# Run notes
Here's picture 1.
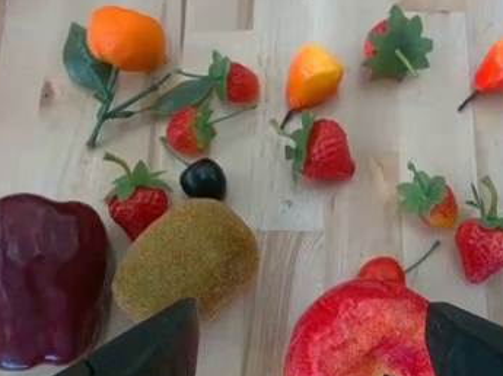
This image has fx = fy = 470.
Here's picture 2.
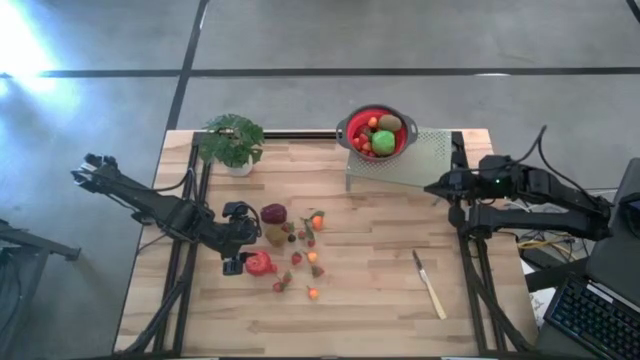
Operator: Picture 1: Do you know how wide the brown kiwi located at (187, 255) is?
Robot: My estimate is 0.068 m.
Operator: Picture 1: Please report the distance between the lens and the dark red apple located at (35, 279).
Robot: 0.208 m or so.
